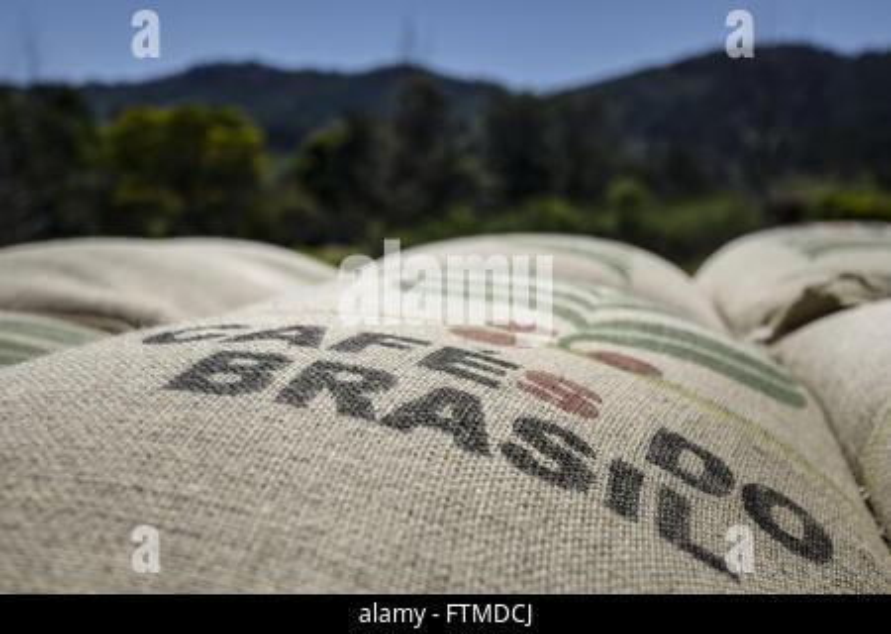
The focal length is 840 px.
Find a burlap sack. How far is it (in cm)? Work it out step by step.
Pixel: (589, 266)
Edges: (406, 250), (707, 298)
Size in pixels = sqrt((707 - 406)**2 + (298 - 250)**2) = 305 px
Actual size ~ 55.0 cm
Distance from the camera = focal length * actual size / size in pixels = 840 * 55.0 / 305 = 151.5 cm
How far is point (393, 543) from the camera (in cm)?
66.4
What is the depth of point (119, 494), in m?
0.663
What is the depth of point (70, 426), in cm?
70.5
